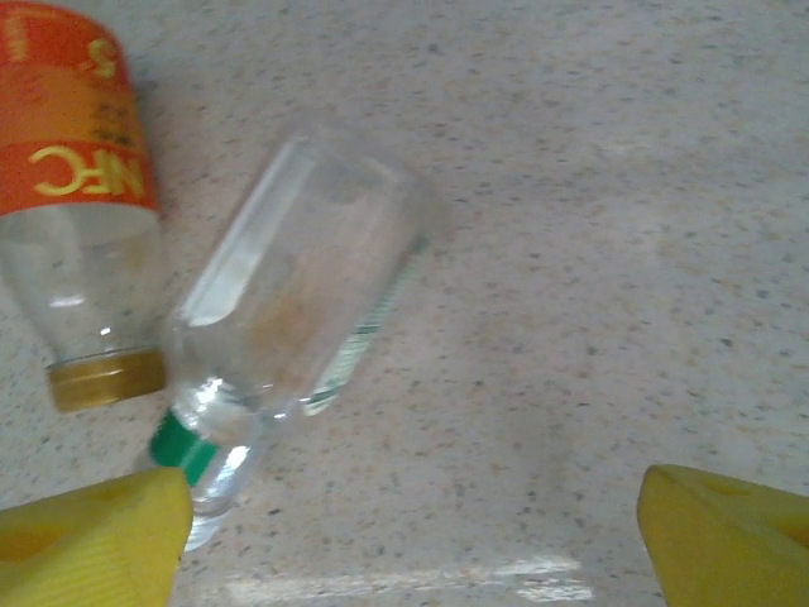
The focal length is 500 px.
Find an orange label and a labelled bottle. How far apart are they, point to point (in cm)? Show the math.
Orange label: at (71, 135), depth ~ 17.7 cm
Labelled bottle: at (293, 294), depth ~ 15.8 cm
Offset across the image ~ 10.3 cm
Depth offset = 17.7 - 15.8 = 1.9 cm
Distance = sqrt(offset across the image**2 + depth offset**2) = sqrt(10.3**2 + 1.9**2) = 10.5 cm
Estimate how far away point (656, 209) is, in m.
0.20
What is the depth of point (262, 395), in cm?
15.6
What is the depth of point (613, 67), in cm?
20.2
